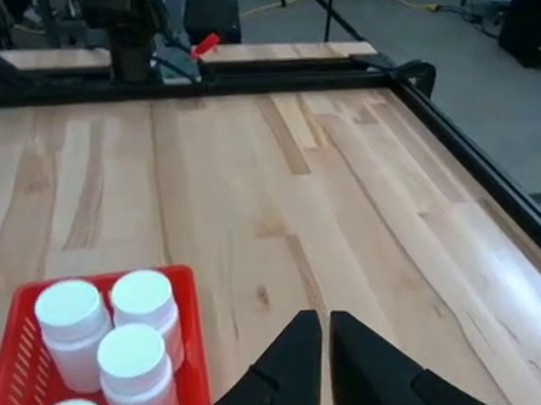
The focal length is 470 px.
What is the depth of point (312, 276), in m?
0.405
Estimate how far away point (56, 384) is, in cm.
30.2
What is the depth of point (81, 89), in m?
0.593
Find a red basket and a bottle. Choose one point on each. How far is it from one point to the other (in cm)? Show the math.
Red basket: at (26, 389), depth: about 27.8 cm
Bottle: at (135, 361), depth: about 24.8 cm
Difference across the image: about 8.0 cm
Depth difference = 27.8 - 24.8 = 3.0 cm
Straight-line distance = sqrt(difference across the image^2 + depth difference^2) = sqrt(8.0^2 + 3.0^2) = 8.5 cm
